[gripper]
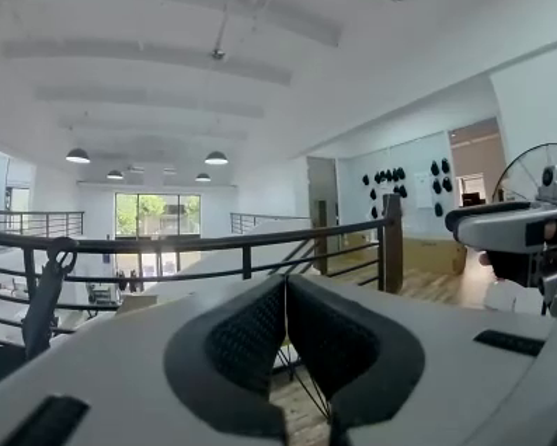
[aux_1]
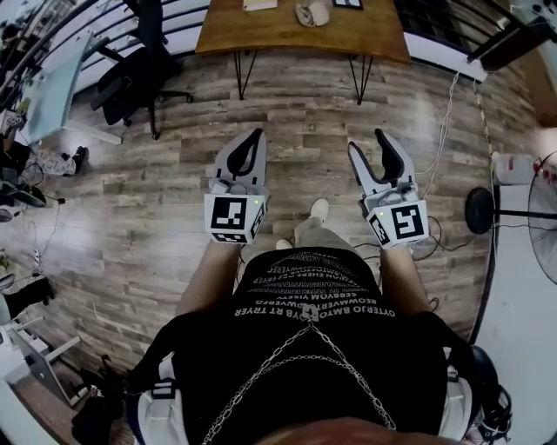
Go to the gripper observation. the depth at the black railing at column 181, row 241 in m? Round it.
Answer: Looks like 1.2 m.
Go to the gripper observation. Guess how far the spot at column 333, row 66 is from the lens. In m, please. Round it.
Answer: It's 2.5 m away.
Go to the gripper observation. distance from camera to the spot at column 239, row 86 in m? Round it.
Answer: Approximately 3.7 m.
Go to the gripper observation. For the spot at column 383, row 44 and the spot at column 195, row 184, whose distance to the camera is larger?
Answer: It's the spot at column 195, row 184.
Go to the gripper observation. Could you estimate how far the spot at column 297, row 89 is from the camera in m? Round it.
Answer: Around 3.4 m.
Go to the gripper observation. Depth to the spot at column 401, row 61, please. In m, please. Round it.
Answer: 1.6 m or so.
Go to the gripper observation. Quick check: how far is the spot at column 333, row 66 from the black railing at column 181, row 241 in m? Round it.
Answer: They're about 3.1 m apart.
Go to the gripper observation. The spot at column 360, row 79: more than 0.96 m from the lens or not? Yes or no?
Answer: yes
